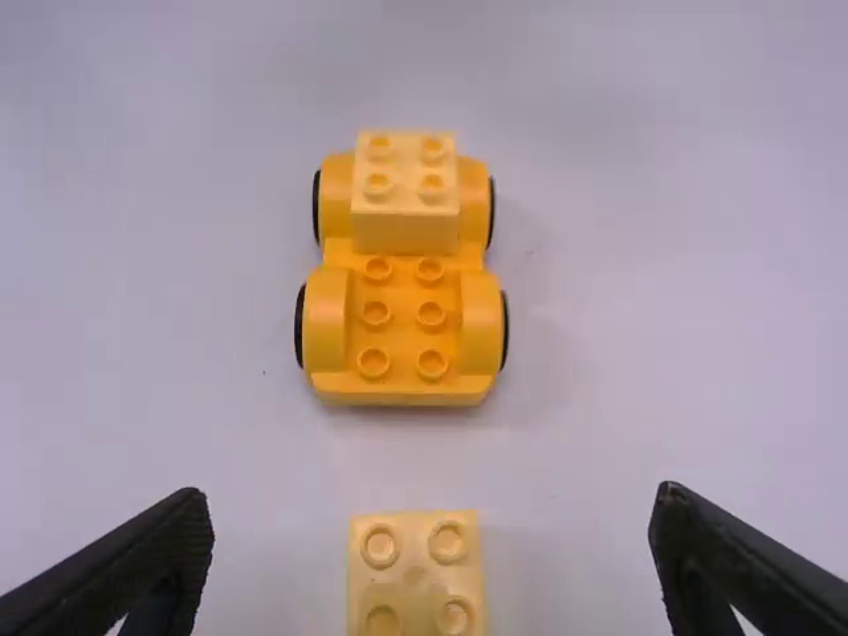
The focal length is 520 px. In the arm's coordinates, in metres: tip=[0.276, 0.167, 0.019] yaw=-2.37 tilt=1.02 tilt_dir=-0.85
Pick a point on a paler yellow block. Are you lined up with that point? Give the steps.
Paler yellow block: at (416, 562)
Where the gripper would land if it went straight down: (416, 549)
Offset right in the image: about 0.000 m
Offset up in the image: about -0.003 m
Image right, in the arm's axes = (cos(yaw), sin(yaw)) = (cos(-2.37), sin(-2.37)) = (-0.717, -0.697)
Image up, in the arm's axes = (-sin(yaw), cos(yaw)) = (0.697, -0.717)
Move = offset right * image right + offset up * image up = 0.000 * (-0.717, -0.697) + (-0.003) * (0.697, -0.717) = (-0.002, 0.002) m
Goal = tip + move = (0.276, 0.167) + (-0.002, 0.002) = (0.274, 0.169) m
Distance to move = sqrt((-0.002)^2 + 0.002^2) = 0.003 m
Lined up (within 0.02 m)? 0.003 < 0.02, so yes
